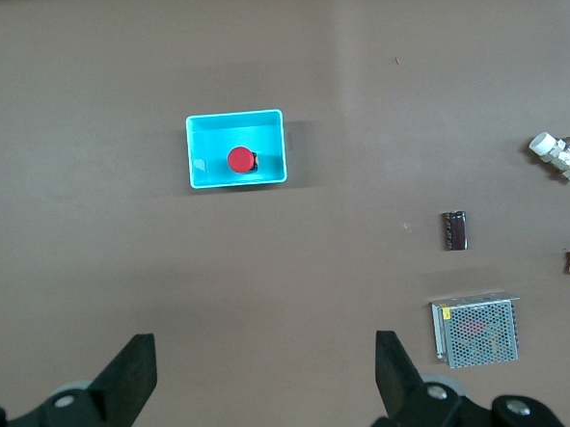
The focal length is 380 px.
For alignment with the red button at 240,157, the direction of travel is left.
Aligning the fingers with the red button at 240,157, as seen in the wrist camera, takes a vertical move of 9.0 cm up.
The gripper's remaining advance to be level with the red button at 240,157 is 38.8 cm.
